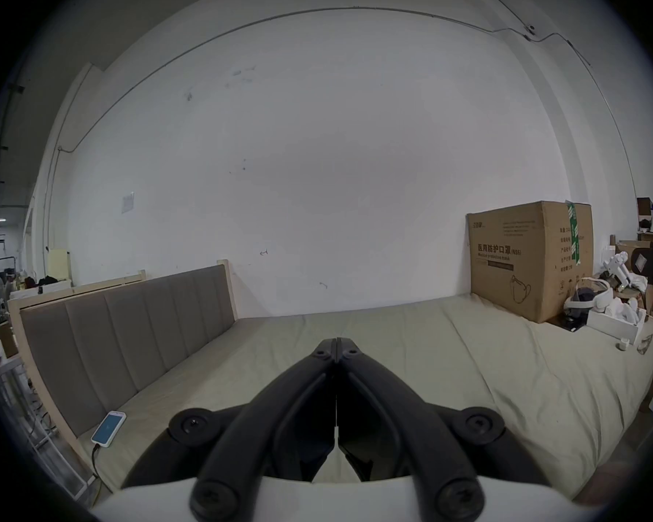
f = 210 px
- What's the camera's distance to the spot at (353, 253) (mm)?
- 1165 mm.
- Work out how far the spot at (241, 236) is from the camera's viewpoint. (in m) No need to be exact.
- 1.21 m.
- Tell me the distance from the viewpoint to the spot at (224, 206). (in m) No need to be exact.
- 1.21 m.
